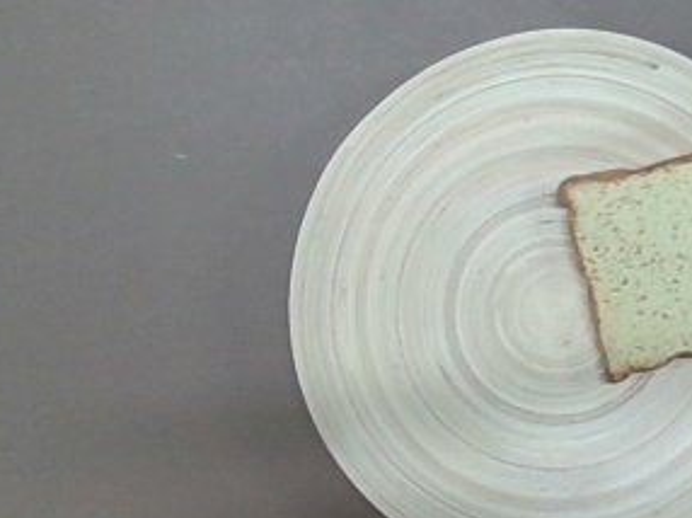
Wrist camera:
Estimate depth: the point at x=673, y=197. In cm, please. 48.0cm
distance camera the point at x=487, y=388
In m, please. 0.531m
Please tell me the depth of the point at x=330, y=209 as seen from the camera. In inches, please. 20.0in
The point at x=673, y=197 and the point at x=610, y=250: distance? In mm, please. 43mm
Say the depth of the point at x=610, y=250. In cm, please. 49.7cm
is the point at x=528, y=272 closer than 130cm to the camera yes
